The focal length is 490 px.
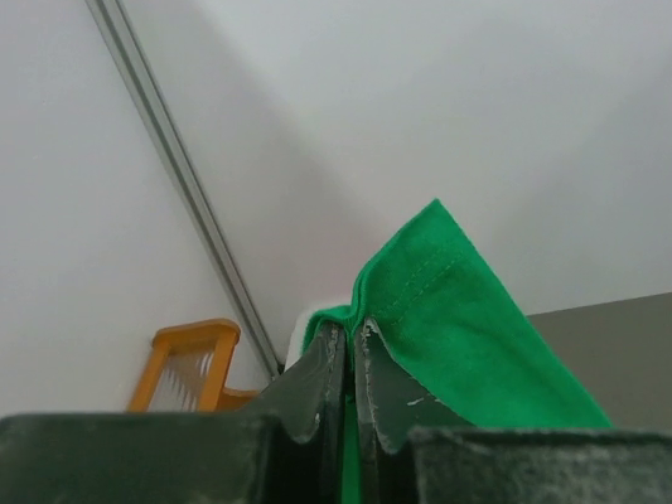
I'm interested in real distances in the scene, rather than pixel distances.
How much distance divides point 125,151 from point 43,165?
0.485 feet

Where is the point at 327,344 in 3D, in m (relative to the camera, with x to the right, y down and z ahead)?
(-0.002, 0.022, 0.117)

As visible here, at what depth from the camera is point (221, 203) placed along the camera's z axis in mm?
774

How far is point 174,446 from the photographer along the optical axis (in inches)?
1.29

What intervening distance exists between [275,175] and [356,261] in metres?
0.198

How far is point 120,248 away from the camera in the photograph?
0.572 metres

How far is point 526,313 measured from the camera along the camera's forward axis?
0.878m

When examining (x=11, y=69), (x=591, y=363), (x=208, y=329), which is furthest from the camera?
(x=591, y=363)

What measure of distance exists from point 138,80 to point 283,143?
20.5 centimetres

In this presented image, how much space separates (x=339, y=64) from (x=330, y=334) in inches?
23.21

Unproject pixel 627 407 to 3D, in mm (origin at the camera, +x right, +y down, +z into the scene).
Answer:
(417, 223, 683)

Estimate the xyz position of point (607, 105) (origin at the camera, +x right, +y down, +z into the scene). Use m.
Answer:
(0.373, -0.202, 0.670)

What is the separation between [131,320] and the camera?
56.5 cm

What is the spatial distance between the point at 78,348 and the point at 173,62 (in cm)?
38.7

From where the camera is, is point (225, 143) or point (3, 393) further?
point (225, 143)

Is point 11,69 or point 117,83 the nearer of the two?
point 11,69

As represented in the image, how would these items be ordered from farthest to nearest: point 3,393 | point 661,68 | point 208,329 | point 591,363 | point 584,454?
point 591,363
point 661,68
point 208,329
point 3,393
point 584,454

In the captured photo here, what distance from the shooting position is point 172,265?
26.59 inches

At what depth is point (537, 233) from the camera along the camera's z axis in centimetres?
78.6

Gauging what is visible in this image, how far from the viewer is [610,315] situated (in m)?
0.830

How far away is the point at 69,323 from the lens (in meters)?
0.472

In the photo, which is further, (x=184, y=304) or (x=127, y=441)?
(x=184, y=304)

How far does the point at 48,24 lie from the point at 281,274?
0.474 metres
